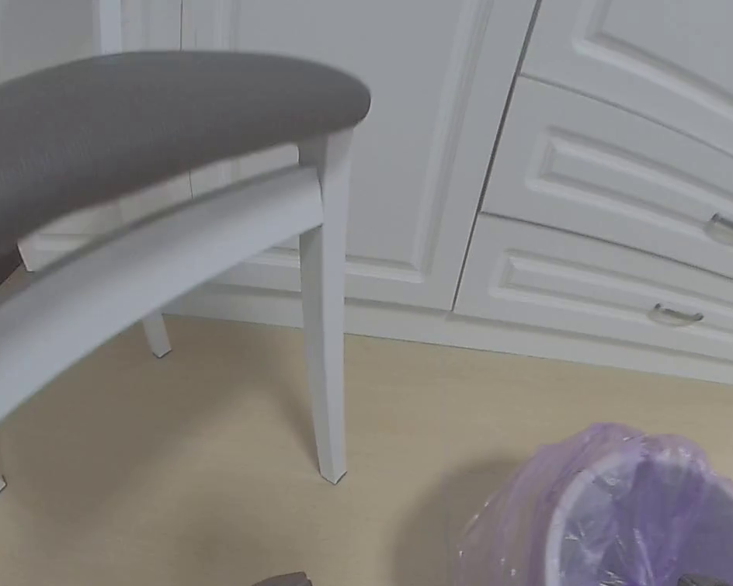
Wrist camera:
**Question:** distance camera the surface at x=300, y=388
**Answer:** ~61.3 centimeters

**Question:** Distance from camera: which is greater, the surface at x=578, y=521 or the surface at x=653, y=125?
**Answer:** The surface at x=653, y=125

**Question:** Which one is more distant from the lens: the surface at x=174, y=88 or the surface at x=191, y=514?
**Answer:** The surface at x=191, y=514

**Question:** Depth estimate for the surface at x=305, y=138, please.
**Answer:** ~21.5 centimeters

**Question:** Find the distance between the surface at x=637, y=455 and the surface at x=191, y=514.
**Answer:** ~49.6 centimeters

**Question:** Tell me the distance from the viewpoint to the surface at x=637, y=455.
**Answer:** ~25.0 centimeters

**Question:** Estimate the true distance between the surface at x=300, y=388 and the surface at x=578, y=521.
**Answer:** ~46.2 centimeters

